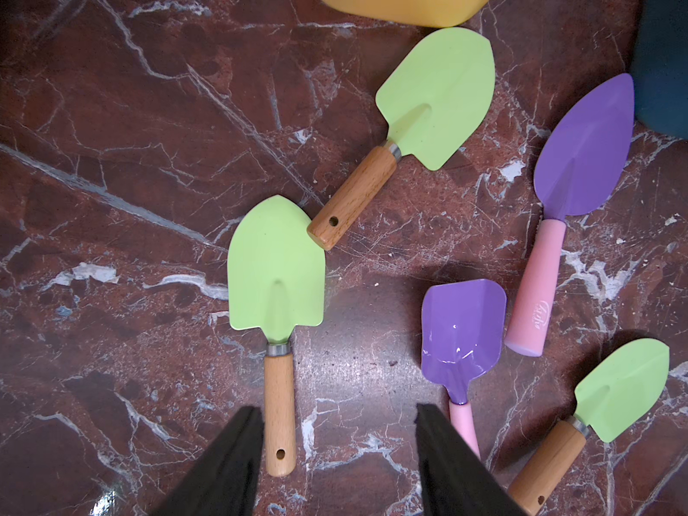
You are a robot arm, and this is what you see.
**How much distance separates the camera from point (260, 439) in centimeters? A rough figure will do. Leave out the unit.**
10

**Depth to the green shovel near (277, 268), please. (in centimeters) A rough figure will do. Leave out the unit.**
22

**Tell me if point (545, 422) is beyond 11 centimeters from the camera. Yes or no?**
Yes.

